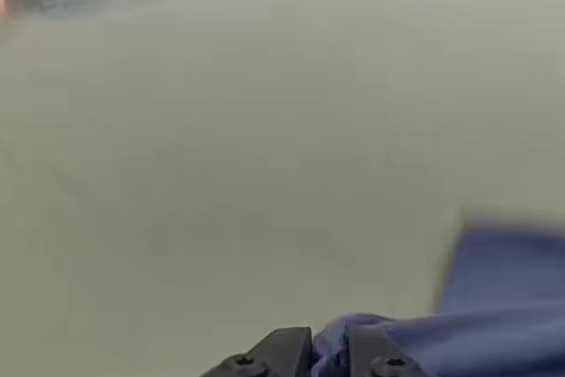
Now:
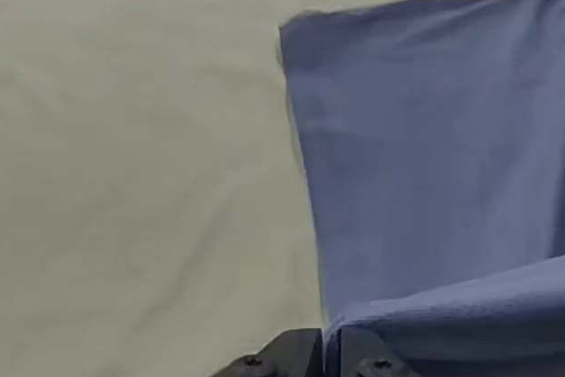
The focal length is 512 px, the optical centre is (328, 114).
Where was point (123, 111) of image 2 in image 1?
[211, 260]
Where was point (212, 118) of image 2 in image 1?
[302, 289]
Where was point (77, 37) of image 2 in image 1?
[149, 148]
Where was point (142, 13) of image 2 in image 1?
[217, 136]
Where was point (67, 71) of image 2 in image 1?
[142, 191]
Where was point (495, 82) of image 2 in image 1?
[554, 292]
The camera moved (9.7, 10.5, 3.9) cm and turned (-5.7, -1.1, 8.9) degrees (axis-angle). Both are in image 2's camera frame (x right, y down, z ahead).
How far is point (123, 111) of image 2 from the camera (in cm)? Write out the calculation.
Match in image 1: (211, 260)
Lens distortion: too large to triangulate
Estimated depth ≈ 42.2 cm
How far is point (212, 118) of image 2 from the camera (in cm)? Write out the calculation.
Match in image 1: (302, 289)
Lens distortion: too large to triangulate
Estimated depth ≈ 39.4 cm
